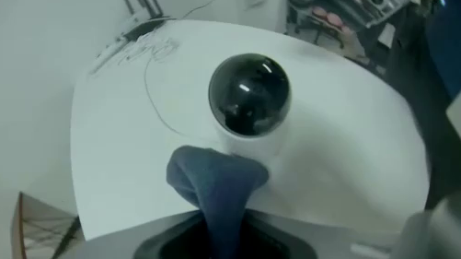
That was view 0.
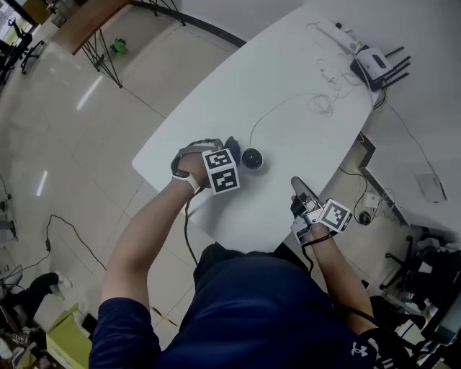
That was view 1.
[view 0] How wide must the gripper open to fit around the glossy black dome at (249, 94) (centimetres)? around 5 cm
